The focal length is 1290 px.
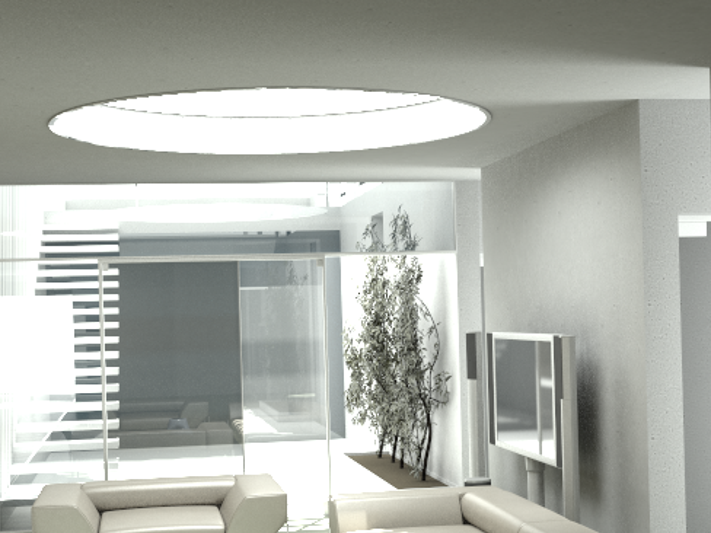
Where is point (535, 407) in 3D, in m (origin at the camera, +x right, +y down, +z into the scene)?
(1.10, 0.86, 7.86)

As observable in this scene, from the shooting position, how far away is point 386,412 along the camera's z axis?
470 inches

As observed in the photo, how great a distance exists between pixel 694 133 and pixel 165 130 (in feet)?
11.0

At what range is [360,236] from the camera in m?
10.5

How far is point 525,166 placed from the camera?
8.74 meters

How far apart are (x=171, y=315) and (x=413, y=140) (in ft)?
9.66

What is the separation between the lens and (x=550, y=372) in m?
7.56

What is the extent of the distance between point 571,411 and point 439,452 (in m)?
4.54

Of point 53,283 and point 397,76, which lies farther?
point 53,283

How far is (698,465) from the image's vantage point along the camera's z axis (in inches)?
272

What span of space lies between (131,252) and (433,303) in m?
2.81

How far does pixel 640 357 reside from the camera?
6780 millimetres

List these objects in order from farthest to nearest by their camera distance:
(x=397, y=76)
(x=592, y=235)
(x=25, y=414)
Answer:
(x=25, y=414)
(x=592, y=235)
(x=397, y=76)

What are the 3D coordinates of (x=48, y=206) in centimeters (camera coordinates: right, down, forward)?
(-239, -47, 1013)

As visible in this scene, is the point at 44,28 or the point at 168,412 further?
the point at 168,412

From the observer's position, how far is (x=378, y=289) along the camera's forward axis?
39.7 feet

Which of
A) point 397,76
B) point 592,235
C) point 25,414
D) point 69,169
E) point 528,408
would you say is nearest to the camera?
point 397,76

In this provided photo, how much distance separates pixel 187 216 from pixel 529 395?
140 inches

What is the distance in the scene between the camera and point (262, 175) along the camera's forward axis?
9.96 meters

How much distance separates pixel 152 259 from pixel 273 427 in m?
1.64

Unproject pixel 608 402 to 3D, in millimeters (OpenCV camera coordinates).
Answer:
(1428, 770, 7255)

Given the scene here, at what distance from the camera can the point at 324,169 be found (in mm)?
9674

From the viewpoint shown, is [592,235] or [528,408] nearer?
[592,235]
